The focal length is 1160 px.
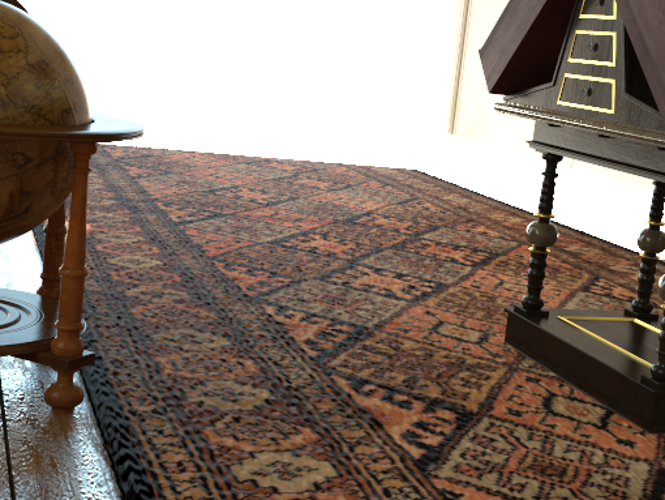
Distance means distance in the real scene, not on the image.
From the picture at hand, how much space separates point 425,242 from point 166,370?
4068 millimetres

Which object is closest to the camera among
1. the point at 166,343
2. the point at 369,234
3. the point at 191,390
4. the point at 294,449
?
the point at 294,449

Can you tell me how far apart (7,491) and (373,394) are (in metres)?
1.59

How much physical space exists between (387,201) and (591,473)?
6.69 meters

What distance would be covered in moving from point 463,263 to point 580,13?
10.2ft

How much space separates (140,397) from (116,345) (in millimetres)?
693

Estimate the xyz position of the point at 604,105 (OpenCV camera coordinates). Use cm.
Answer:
(111, -59, 464)

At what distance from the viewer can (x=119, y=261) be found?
663 centimetres

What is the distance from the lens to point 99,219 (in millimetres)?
7919

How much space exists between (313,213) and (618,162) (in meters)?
4.75

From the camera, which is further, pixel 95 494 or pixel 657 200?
pixel 657 200

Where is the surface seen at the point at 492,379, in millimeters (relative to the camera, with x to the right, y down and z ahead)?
(693, 561, 4987)

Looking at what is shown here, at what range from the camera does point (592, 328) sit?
5.36 meters

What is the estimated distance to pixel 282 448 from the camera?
154 inches

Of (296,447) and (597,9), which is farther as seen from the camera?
(597,9)

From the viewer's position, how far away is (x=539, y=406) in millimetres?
4644

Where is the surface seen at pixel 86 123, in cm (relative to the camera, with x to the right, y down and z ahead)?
(-87, -45, 421)

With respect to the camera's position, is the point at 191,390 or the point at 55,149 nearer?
the point at 55,149

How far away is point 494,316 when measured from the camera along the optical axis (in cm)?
623

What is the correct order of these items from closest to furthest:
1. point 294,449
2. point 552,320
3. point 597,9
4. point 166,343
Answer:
point 294,449 → point 597,9 → point 166,343 → point 552,320

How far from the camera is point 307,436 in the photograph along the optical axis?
13.2 feet

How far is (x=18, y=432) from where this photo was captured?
3.90 meters

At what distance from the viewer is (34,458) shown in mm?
3691
